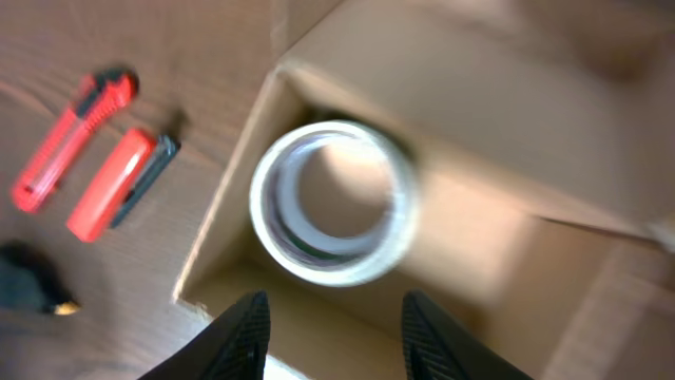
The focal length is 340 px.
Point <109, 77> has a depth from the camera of 11 inches.
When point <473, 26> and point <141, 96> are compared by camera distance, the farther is point <141, 96>.
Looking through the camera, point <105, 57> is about 11 inches away.
